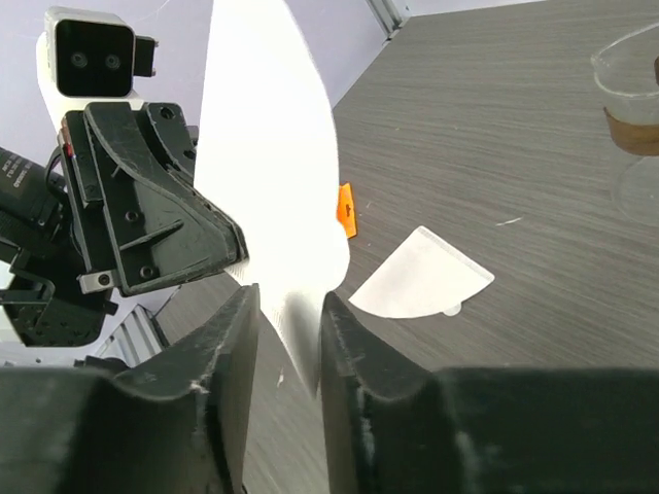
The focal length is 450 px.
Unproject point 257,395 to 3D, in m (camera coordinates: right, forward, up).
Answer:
(-0.083, 0.507, -0.172)

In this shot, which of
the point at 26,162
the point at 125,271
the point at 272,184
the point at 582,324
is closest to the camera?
the point at 272,184

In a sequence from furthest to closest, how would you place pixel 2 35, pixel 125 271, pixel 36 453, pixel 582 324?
pixel 2 35 > pixel 582 324 > pixel 125 271 > pixel 36 453

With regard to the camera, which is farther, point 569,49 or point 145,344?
point 145,344

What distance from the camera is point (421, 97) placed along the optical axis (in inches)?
25.98

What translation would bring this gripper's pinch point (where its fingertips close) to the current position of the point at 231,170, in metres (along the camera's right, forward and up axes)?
(-0.024, 0.024, 0.048)

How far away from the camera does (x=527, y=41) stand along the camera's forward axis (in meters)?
0.595

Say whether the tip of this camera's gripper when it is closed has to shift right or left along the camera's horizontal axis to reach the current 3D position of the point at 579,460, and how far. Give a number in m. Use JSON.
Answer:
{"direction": "right", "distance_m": 0.032}

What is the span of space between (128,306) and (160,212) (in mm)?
630

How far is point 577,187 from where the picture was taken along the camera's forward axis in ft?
1.416

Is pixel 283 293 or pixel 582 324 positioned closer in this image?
pixel 283 293

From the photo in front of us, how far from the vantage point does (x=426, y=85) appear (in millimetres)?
669

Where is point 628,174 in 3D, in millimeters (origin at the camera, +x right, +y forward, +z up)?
(262, 411, 64)

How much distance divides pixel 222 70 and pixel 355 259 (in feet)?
1.299

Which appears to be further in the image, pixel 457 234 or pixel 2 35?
pixel 2 35

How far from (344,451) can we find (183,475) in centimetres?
2.7

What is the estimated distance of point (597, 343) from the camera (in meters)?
0.347

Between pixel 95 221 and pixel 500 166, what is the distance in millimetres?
421

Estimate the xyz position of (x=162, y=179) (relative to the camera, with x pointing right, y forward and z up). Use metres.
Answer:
(-0.078, 0.200, 0.031)

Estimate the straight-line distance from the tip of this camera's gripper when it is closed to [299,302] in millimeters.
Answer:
8

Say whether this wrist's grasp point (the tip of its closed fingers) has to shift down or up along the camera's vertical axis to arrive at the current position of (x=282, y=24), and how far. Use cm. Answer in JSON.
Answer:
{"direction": "up", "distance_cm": 8.6}

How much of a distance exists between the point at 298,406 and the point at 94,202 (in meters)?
0.327

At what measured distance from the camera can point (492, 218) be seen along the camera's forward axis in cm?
46.6

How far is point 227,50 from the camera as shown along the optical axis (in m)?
0.160

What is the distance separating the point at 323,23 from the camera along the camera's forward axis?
78.7 centimetres

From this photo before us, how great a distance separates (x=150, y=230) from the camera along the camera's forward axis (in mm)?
216
